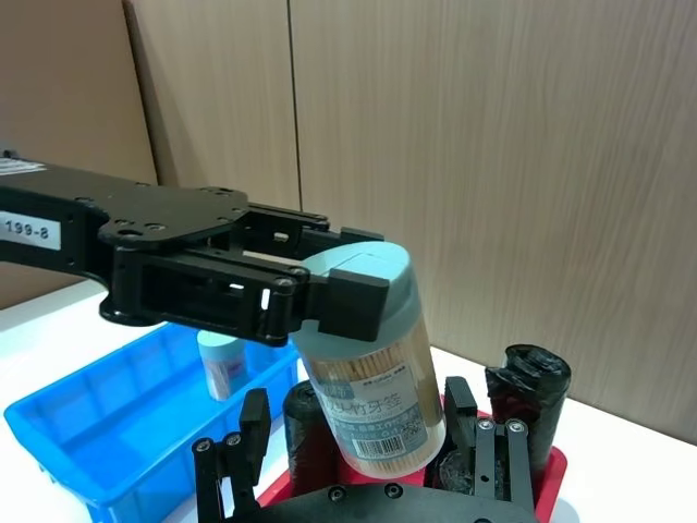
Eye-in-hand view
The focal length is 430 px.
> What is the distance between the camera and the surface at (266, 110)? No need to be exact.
0.65 m.
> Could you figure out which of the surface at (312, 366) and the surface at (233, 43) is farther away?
The surface at (233, 43).
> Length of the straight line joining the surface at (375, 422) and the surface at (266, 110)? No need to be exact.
0.59 m.
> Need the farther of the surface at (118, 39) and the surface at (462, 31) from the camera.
The surface at (118, 39).
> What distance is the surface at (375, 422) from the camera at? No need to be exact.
0.15 m.
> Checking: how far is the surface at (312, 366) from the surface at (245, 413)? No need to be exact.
0.03 m.
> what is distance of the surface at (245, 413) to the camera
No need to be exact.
0.15 m.
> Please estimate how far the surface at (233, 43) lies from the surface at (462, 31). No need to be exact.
0.36 m.
